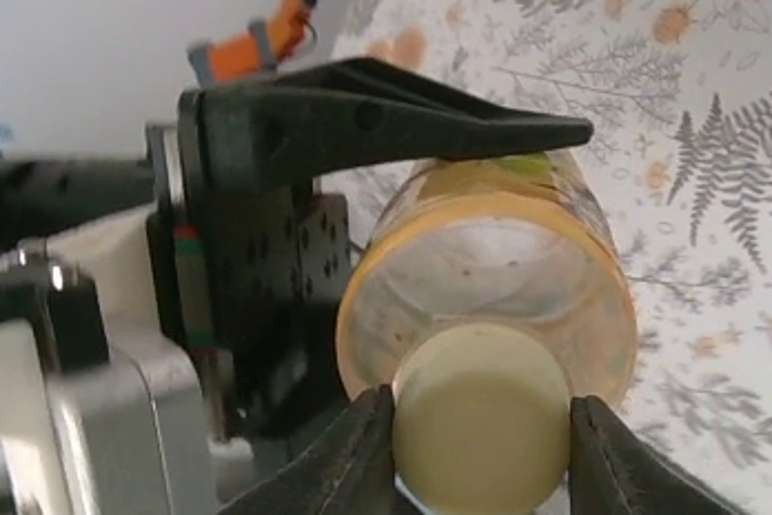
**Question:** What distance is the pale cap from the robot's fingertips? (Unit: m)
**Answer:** 0.012 meters.

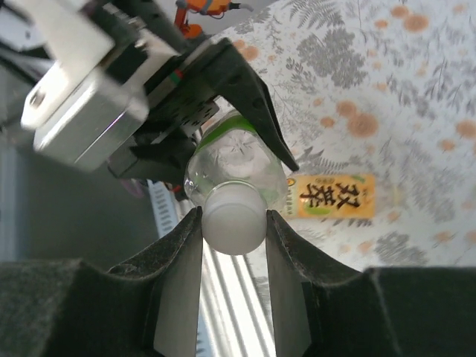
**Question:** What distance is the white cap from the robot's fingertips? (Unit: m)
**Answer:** 0.013 meters.

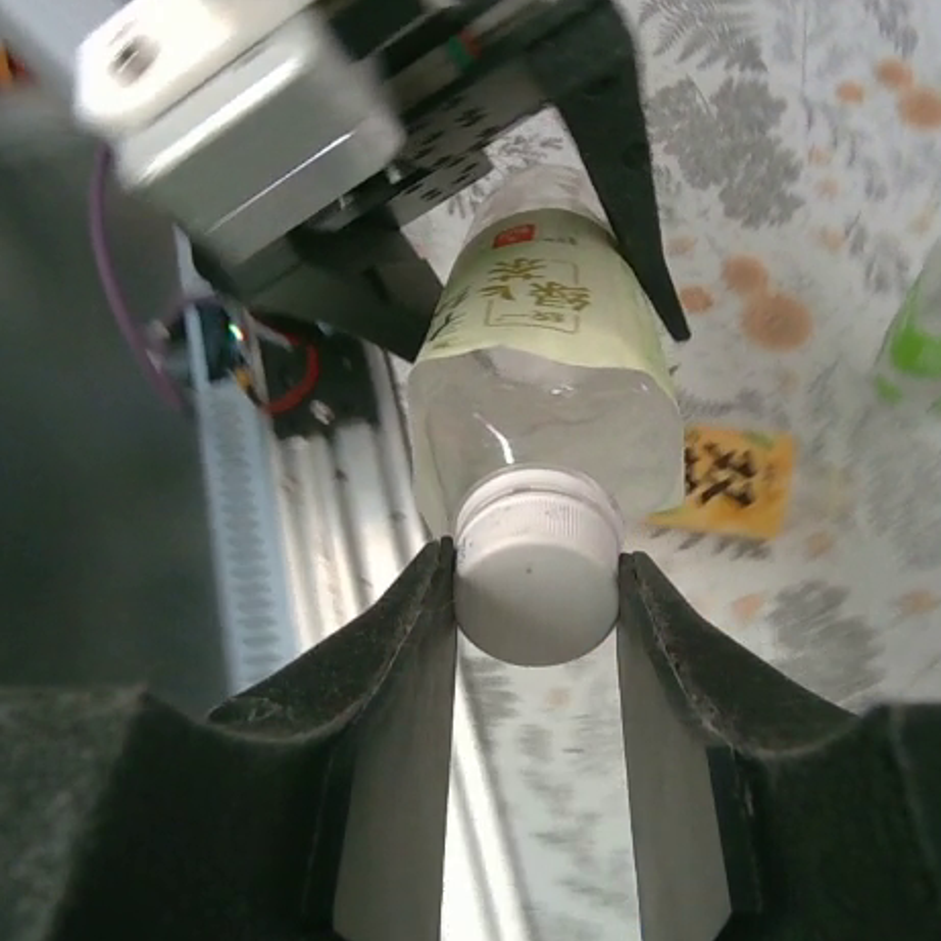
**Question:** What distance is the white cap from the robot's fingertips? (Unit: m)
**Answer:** 0.039 meters.

